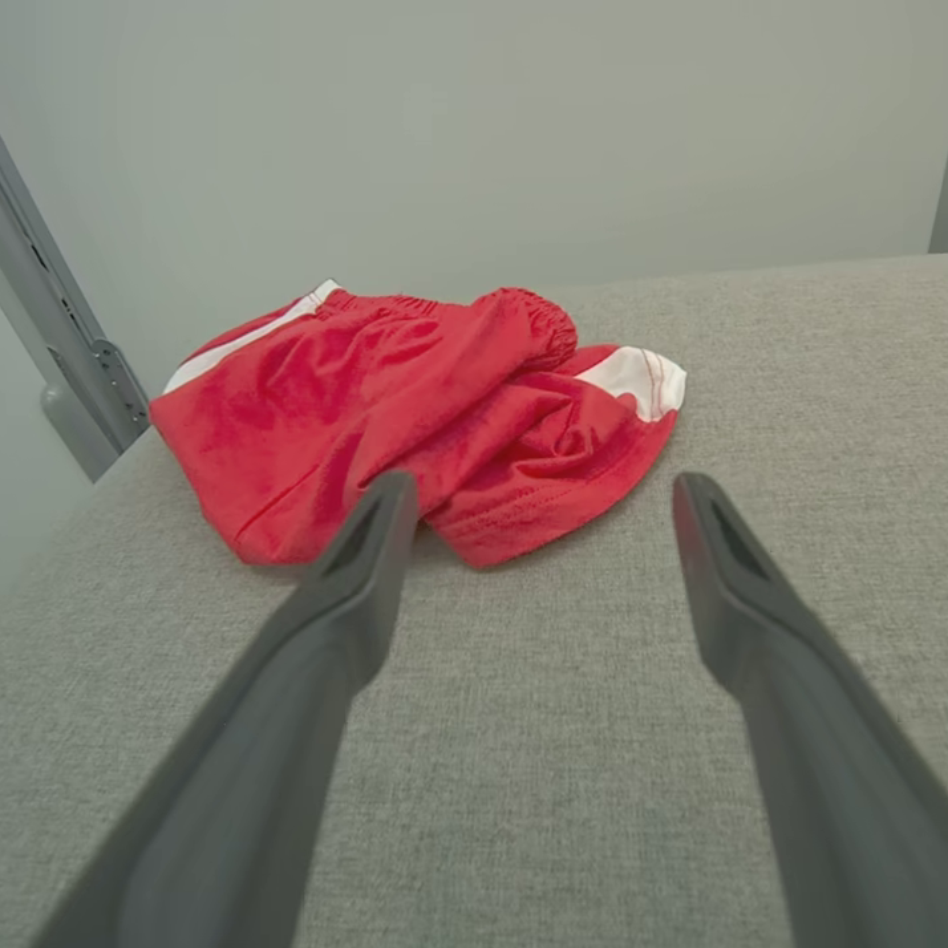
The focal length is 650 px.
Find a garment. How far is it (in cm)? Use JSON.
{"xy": [477, 422], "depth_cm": 22.8}
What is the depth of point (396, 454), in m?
0.20
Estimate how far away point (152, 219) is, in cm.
71.1
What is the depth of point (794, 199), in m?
0.65
